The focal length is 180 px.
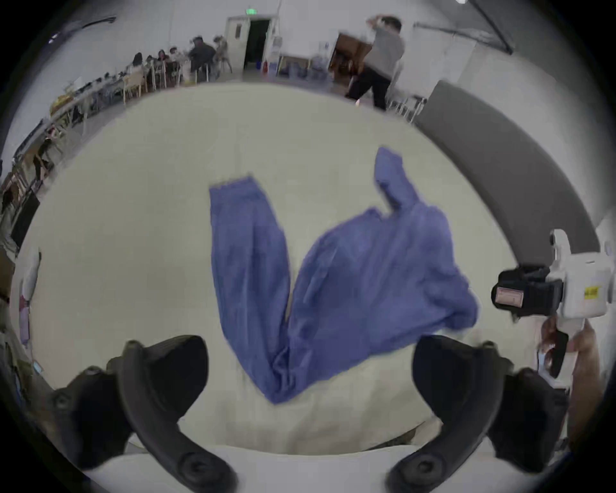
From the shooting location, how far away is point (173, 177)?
278mm

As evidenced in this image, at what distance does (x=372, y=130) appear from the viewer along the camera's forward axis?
686 millimetres

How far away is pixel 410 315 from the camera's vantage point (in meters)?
0.231

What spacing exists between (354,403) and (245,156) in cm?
47.0

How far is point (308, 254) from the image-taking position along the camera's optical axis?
10.15 inches

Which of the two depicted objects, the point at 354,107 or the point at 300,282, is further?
the point at 354,107

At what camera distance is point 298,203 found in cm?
31.1

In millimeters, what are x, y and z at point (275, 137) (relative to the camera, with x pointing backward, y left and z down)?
(-424, 88, -290)

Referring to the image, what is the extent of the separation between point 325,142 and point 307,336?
48.9 cm

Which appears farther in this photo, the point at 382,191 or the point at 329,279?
the point at 382,191

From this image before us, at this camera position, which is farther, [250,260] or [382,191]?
[382,191]

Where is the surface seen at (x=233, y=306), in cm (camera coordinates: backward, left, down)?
(-19.5, 8.8, 6.9)

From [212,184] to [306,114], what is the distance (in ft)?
1.731

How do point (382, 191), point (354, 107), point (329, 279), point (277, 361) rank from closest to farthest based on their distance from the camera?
point (277, 361)
point (329, 279)
point (382, 191)
point (354, 107)

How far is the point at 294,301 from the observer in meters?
0.218

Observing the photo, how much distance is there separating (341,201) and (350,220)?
5.1 cm

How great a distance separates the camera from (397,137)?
0.753m

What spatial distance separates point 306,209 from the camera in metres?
0.309

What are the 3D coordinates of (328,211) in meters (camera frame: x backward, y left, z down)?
(-0.318, -0.035, -0.063)

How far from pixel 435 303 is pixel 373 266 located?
5.44 inches

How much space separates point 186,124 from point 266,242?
0.510 meters

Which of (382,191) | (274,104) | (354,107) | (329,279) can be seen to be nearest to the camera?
(329,279)

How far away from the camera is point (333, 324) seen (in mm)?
213
